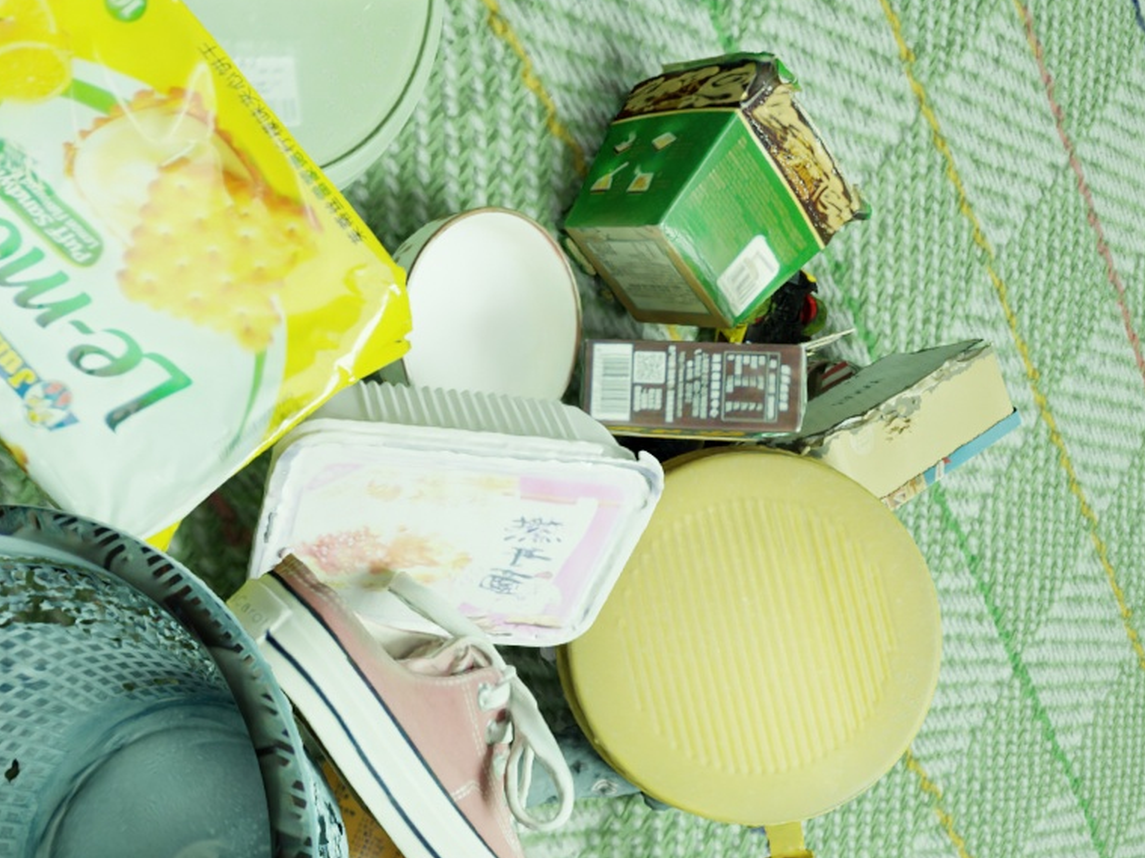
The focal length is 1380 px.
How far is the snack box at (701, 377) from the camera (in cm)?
69.9
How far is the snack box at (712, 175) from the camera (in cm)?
74.1
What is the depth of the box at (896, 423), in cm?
81.3
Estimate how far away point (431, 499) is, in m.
0.605
